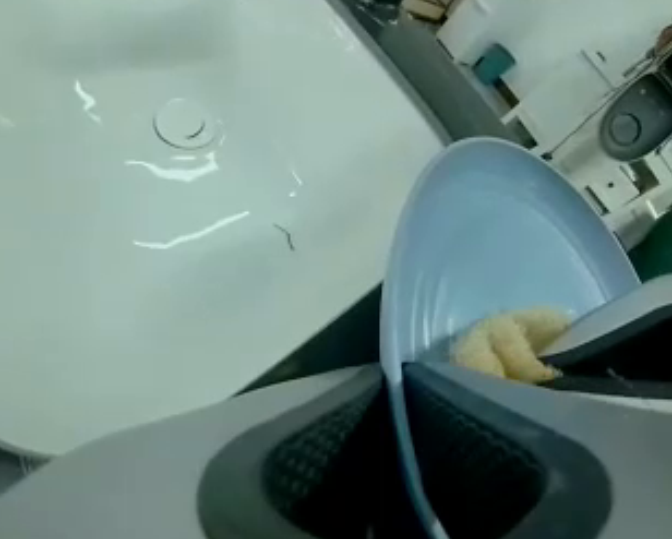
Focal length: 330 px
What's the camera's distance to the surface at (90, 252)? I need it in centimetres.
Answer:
That's 22.2 cm.
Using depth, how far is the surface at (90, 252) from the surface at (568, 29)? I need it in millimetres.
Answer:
About 2768 mm.
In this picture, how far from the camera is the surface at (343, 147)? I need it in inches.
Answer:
10.0 in or so.
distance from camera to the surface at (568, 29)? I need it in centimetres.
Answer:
The depth is 155.8 cm.
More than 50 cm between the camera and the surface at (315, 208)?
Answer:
no
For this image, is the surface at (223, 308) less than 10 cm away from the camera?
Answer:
no
